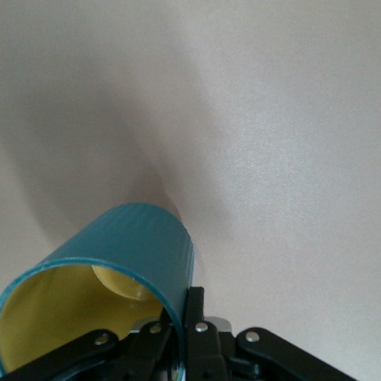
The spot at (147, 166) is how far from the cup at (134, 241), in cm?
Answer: 9.1 cm
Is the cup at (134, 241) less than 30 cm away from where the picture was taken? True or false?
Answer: true
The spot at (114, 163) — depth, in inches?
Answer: 8.9 in
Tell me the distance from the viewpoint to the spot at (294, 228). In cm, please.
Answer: 23.4 cm
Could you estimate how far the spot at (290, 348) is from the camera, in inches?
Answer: 3.9 in
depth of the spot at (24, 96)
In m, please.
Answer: 0.216 m
